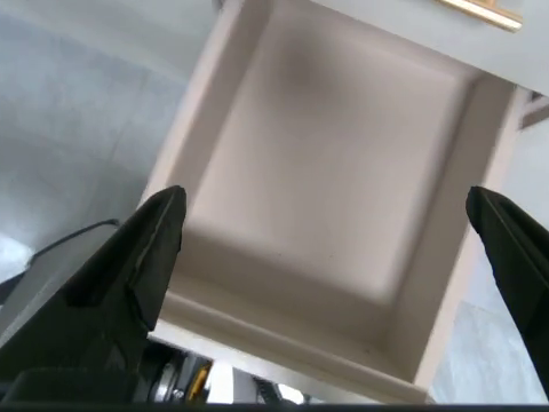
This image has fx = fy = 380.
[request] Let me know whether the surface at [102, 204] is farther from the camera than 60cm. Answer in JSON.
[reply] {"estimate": true}
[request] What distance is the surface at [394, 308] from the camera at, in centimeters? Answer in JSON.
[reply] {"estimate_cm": 49.6}
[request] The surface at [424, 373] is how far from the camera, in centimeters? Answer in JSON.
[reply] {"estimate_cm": 36.4}
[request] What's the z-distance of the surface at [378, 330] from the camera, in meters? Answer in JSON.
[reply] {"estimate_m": 0.493}
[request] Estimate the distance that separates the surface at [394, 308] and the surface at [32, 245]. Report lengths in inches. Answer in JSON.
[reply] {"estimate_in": 31.8}
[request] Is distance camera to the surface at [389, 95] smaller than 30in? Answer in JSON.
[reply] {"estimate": true}
